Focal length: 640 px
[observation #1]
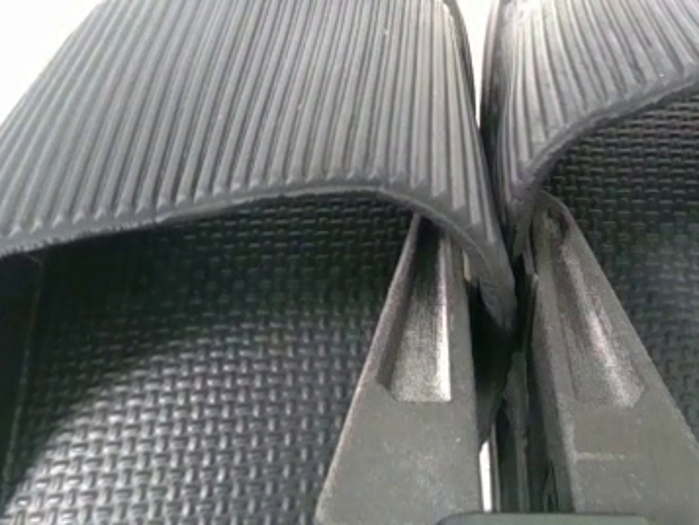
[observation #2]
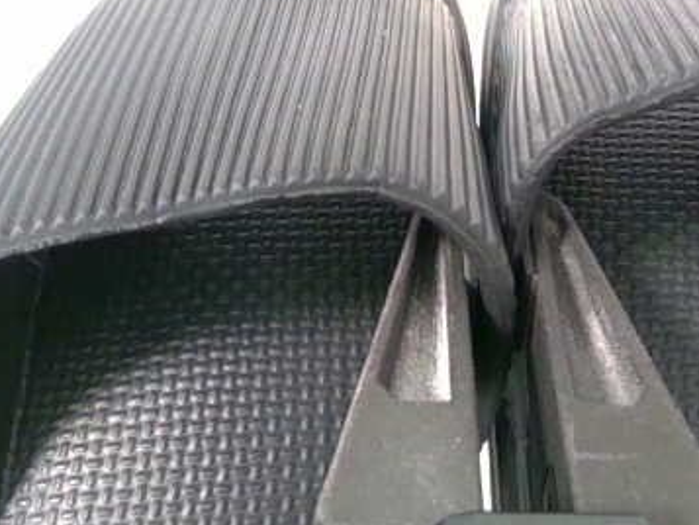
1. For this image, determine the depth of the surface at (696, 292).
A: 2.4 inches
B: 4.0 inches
B: 4.0 inches
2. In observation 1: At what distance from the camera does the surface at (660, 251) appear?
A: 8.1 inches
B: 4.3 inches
B: 4.3 inches
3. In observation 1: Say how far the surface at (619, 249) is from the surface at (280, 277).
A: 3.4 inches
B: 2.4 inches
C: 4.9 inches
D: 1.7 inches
B: 2.4 inches
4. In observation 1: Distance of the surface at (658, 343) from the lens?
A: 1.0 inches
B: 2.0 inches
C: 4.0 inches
C: 4.0 inches
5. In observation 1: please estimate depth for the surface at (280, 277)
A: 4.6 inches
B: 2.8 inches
A: 4.6 inches
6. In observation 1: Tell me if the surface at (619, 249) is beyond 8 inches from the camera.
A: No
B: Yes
A: No
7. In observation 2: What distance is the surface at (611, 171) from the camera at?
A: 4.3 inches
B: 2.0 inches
A: 4.3 inches
